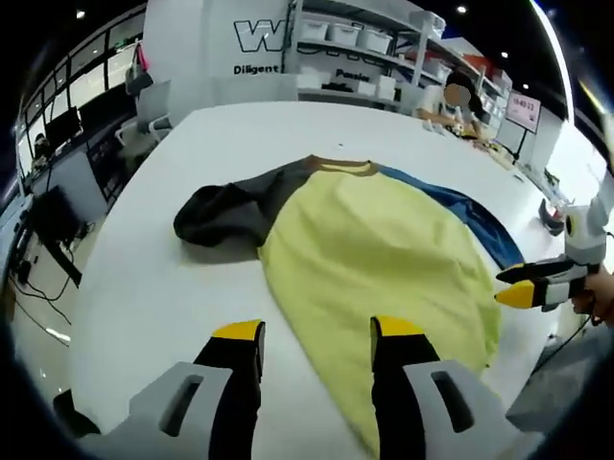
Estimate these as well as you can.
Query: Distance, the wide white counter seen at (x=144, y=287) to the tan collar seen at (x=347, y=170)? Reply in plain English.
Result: They're about 353 millimetres apart.
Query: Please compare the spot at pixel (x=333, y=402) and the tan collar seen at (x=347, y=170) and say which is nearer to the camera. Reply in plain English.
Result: The spot at pixel (x=333, y=402).
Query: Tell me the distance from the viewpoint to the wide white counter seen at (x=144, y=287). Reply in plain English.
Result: Roughly 158 millimetres.
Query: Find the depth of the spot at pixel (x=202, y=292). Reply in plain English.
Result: Close to 170 millimetres.
